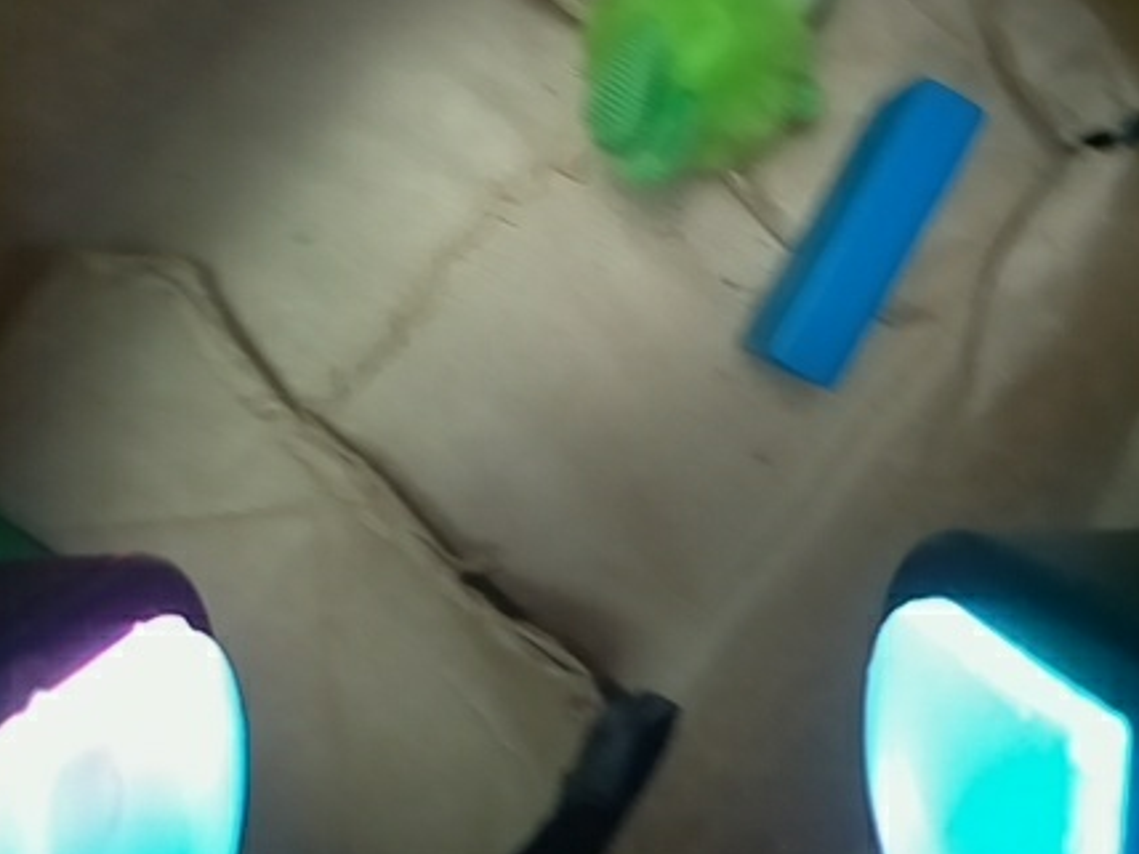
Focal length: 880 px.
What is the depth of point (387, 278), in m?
0.21
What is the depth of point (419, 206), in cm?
20.7
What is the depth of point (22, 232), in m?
0.21
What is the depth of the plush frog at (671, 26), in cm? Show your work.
Actual size ≈ 4.7 cm
Opposite edges: (586, 26), (815, 26)
Size in the image = 815 - 586 = 229 px
Depth = focal length · actual size / size in the image = 880 · 4.7 / 229 = 18.1 cm
